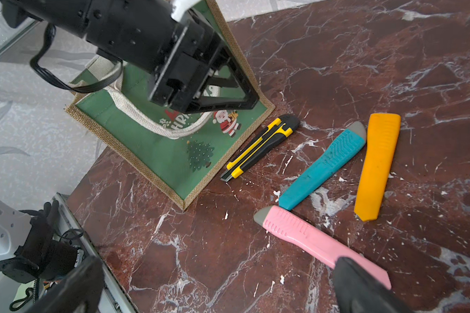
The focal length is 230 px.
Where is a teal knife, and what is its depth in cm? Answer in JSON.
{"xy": [347, 145], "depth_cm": 32.1}
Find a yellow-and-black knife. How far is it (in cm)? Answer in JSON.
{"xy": [273, 135], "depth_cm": 39.3}
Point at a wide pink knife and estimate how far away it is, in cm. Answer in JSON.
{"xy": [273, 217], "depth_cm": 31.7}
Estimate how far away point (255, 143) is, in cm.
40.7
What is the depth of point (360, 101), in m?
0.365
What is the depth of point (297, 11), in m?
0.596
